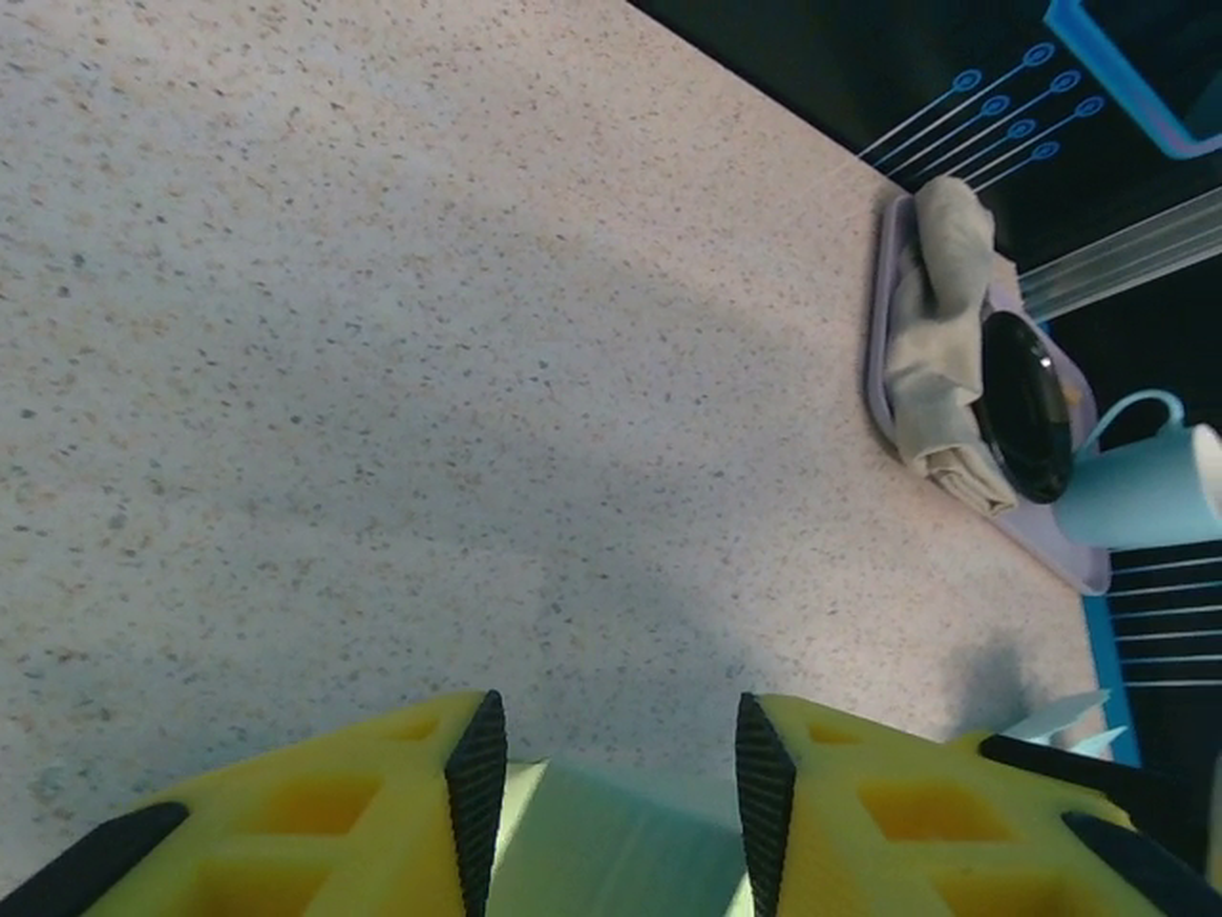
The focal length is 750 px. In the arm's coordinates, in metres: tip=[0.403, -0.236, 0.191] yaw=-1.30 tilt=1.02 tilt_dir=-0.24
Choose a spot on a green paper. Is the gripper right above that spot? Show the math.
Green paper: pixel (611, 841)
Where the gripper would land: (263, 733)
Error right in the image ≈ 0.008 m
Error up in the image ≈ -0.015 m
Image right, in the arm's axes = (cos(yaw), sin(yaw)) = (cos(-1.30), sin(-1.30)) = (0.267, -0.964)
Image up, in the arm's axes = (-sin(yaw), cos(yaw)) = (0.964, 0.267)
Move = error right * image right + error up * image up = 0.008 * (0.267, -0.964) + (-0.015) * (0.964, 0.267) = (-0.012, -0.012) m
New position = tip + move = (0.403, -0.236) + (-0.012, -0.012) = (0.391, -0.248) m
Length of the move = sqrt((-0.012)^2 + (-0.012)^2) = 0.017 m
Lined up (within 0.02 m)? 0.017 < 0.02, so yes
